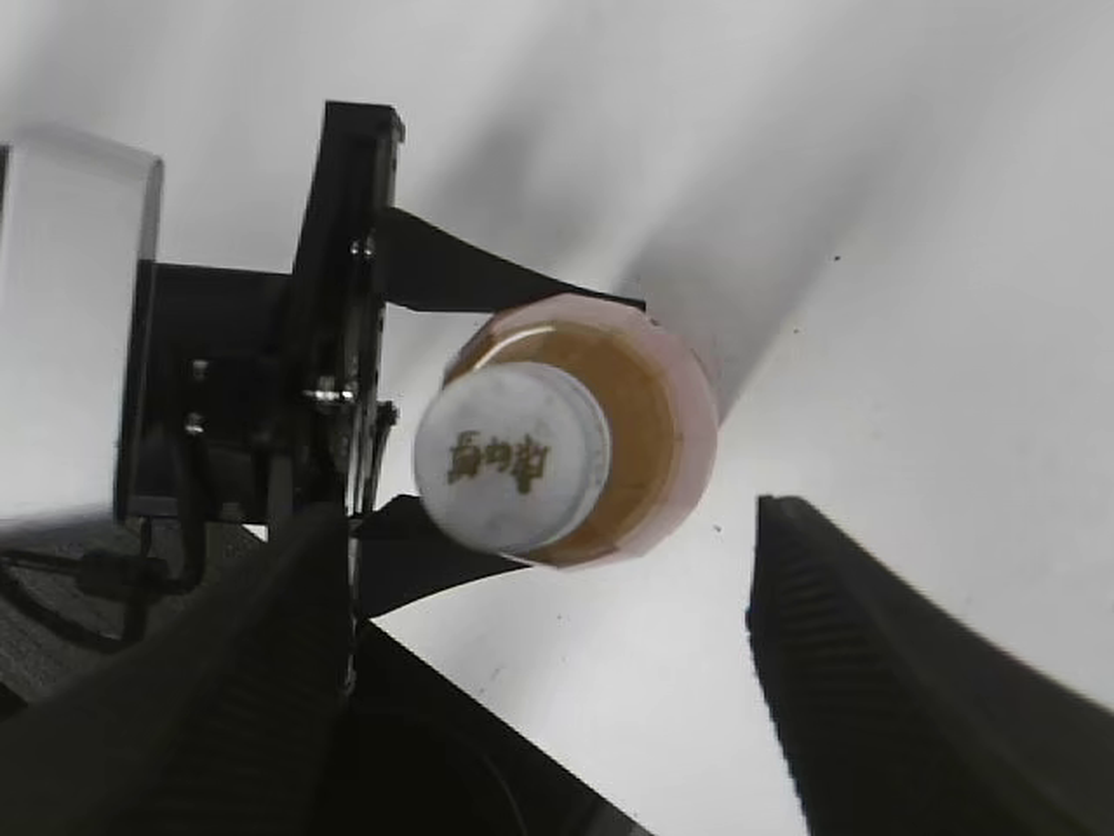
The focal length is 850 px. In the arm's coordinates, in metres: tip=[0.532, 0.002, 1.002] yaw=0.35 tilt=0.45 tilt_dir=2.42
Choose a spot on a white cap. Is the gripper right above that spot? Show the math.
White cap: pixel (512, 444)
Going straight down, the gripper lands at: (576, 538)
Offset right in the picture ~ -0.009 m
Offset up in the picture ~ 0.016 m
Picture right, in the arm's axes = (cos(yaw), sin(yaw)) = (cos(0.35), sin(0.35)) = (0.939, 0.343)
Picture up, in the arm's axes = (-sin(yaw), cos(yaw)) = (-0.343, 0.939)
Move = offset right * picture right + offset up * picture up = -0.009 * (0.939, 0.343) + 0.016 * (-0.343, 0.939) = (-0.014, 0.012) m
Target = tip + move = (0.532, 0.002) + (-0.014, 0.012) = (0.518, 0.014) m
Distance to move = sqrt((-0.014)**2 + 0.012**2) = 0.018 m
Lined up (within 0.02 m)? 0.018 < 0.02, so yes
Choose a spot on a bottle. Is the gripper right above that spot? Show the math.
Bottle: pixel (566, 439)
Going straight down, the gripper lands at: (576, 538)
Offset right in the picture ~ -0.001 m
Offset up in the picture ~ 0.016 m
Picture right, in the arm's axes = (cos(yaw), sin(yaw)) = (cos(0.35), sin(0.35)) = (0.939, 0.343)
Picture up, in the arm's axes = (-sin(yaw), cos(yaw)) = (-0.343, 0.939)
Move = offset right * picture right + offset up * picture up = -0.001 * (0.939, 0.343) + 0.016 * (-0.343, 0.939) = (-0.006, 0.015) m
Target = tip + move = (0.532, 0.002) + (-0.006, 0.015) = (0.526, 0.017) m
Distance to move = sqrt((-0.006)**2 + 0.015**2) = 0.016 m
Lined up (within 0.02 m)? 0.016 < 0.02, so yes
